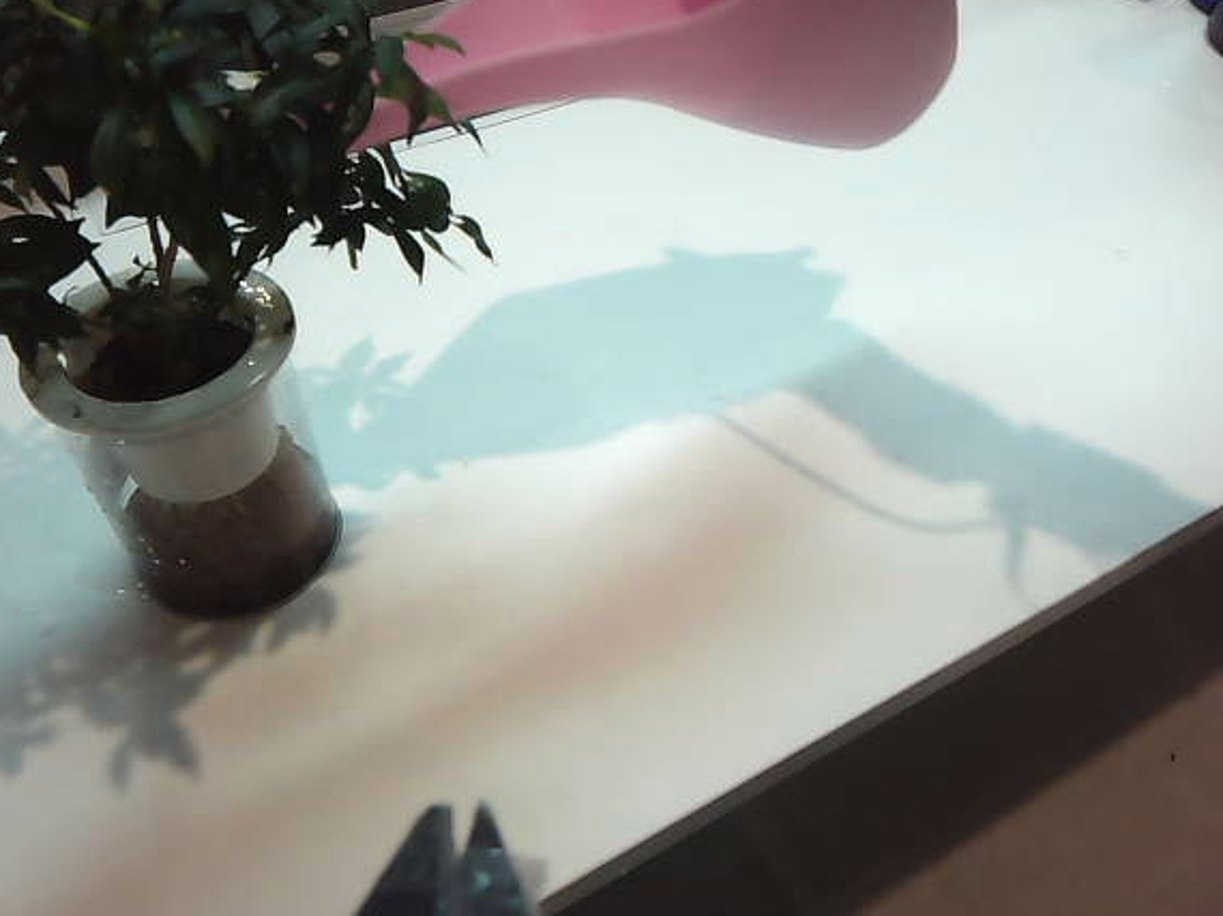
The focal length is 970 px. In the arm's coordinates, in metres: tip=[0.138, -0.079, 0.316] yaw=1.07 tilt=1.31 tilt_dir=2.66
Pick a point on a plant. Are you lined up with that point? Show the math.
Plant: pixel (196, 455)
Where the gripper would land if lowered vertically: below the picture
Offset right in the picture ≈ -0.155 m
Offset up in the picture ≈ 0.249 m
Picture right, in the arm's axes = (cos(yaw), sin(yaw)) = (cos(1.07), sin(1.07)) = (0.480, 0.877)
Picture up, in the arm's axes = (-sin(yaw), cos(yaw)) = (-0.877, 0.480)
Move = offset right × picture right + offset up × picture up = -0.155 × (0.480, 0.877) + 0.249 × (-0.877, 0.480) = (-0.293, -0.016) m
Goal = tip + move = (0.138, -0.079) + (-0.293, -0.016) = (-0.155, -0.095) m
Length of the move = √((-0.293)² + (-0.016)²) = 0.293 m
Lined up (within 0.02 m)? 0.293 ≥ 0.02, so no
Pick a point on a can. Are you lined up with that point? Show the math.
Can: pixel (752, 26)
Where the gripper would land if lowered vertically: below the picture
Offset right in the picture ≈ 0.077 m
Offset up in the picture ≈ 0.351 m
Picture right, in the arm's axes = (cos(yaw), sin(yaw)) = (cos(1.07), sin(1.07)) = (0.480, 0.877)
Picture up, in the arm's axes = (-sin(yaw), cos(yaw)) = (-0.877, 0.480)
Move = offset right × picture right + offset up × picture up = 0.077 × (0.480, 0.877) + 0.351 × (-0.877, 0.480) = (-0.271, 0.236) m
Goal = tip + move = (0.138, -0.079) + (-0.271, 0.236) = (-0.133, 0.157) m
Length of the move = √((-0.271)² + 0.236²) = 0.359 m
Lined up (within 0.02 m)? 0.359 ≥ 0.02, so no
